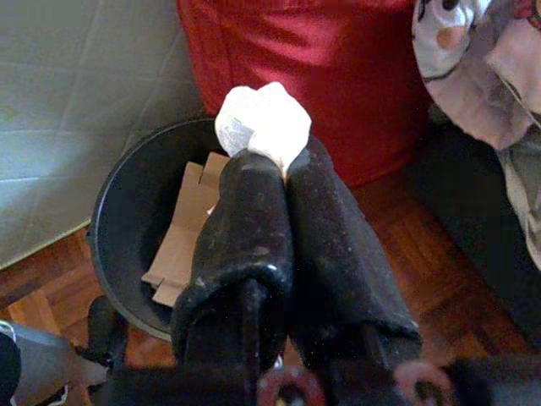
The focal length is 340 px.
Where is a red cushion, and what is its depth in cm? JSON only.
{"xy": [314, 63], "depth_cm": 36.7}
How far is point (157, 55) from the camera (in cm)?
44.1
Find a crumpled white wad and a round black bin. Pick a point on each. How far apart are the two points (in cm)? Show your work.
Crumpled white wad: at (263, 123), depth: about 8.1 cm
Round black bin: at (114, 240), depth: about 45.6 cm
Offset in the image plane: about 21.6 cm
Depth offset = 45.6 - 8.1 = 37.5 cm
Distance = sqrt(offset in the image plane^2 + depth offset^2) = sqrt(21.6^2 + 37.5^2) = 43.3 cm
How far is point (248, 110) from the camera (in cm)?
8.5
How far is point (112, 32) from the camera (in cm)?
37.8
